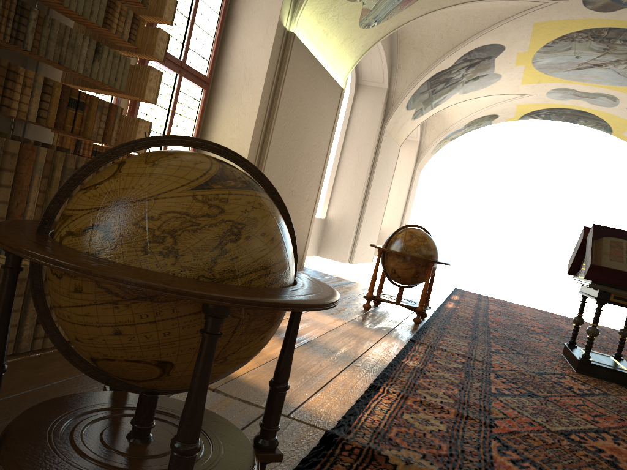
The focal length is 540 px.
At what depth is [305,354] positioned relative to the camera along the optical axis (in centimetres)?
491

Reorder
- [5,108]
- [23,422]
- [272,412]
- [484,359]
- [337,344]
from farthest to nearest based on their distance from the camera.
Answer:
[484,359]
[337,344]
[5,108]
[272,412]
[23,422]

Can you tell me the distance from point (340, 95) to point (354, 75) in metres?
4.39

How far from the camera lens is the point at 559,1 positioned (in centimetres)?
1254

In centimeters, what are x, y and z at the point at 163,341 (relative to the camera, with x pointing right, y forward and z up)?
(-47, 171, -30)

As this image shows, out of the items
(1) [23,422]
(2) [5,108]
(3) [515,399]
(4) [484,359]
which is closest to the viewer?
(1) [23,422]

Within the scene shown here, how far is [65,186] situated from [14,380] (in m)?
1.63

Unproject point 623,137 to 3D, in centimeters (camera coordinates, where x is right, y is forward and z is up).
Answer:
(1271, 2229, 446)

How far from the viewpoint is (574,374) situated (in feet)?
22.6

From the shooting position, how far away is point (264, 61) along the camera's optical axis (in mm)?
8343

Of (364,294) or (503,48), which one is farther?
(503,48)

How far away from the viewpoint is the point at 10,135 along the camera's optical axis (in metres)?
3.77

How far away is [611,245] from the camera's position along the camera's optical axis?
6.96 metres

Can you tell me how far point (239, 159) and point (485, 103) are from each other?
68.4 ft

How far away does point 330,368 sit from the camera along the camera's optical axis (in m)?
4.66

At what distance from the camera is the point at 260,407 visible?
343 cm

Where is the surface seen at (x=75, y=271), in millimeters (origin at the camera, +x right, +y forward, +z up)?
(-651, 1486, -70)

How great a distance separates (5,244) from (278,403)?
50.2 inches

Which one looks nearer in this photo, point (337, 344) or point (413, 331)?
point (337, 344)

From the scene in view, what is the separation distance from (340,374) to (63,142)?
3416 mm

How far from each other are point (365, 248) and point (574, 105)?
1036cm

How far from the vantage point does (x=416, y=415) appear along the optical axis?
12.7 feet

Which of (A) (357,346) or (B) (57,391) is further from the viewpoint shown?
(A) (357,346)
